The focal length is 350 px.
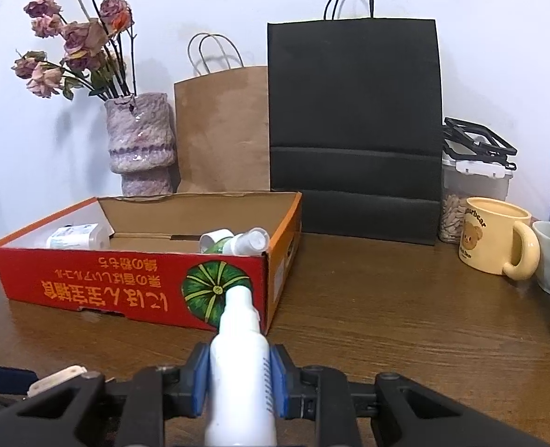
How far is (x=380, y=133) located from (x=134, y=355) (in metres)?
0.41

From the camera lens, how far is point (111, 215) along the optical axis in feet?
1.71

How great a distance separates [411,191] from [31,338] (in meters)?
0.49

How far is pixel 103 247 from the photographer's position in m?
0.39

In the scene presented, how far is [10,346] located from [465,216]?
539mm

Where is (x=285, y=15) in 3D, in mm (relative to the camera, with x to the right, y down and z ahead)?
(27, -381, 555)

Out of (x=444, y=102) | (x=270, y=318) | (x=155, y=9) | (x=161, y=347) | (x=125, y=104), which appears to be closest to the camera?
(x=161, y=347)

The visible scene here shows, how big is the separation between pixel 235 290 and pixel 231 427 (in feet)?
0.29

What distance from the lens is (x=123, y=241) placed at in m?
0.51

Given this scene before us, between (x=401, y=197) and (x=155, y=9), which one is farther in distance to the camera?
(x=155, y=9)

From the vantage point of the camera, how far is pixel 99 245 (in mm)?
371

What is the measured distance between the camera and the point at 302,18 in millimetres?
547

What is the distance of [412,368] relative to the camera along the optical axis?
0.739 ft

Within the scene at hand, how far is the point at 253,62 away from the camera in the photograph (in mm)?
600

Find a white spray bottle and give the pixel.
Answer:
(240, 370)

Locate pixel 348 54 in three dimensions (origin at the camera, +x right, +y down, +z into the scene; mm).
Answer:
(108, -244, 449)

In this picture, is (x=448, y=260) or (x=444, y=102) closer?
(x=448, y=260)

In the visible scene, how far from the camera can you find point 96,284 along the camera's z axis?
283mm
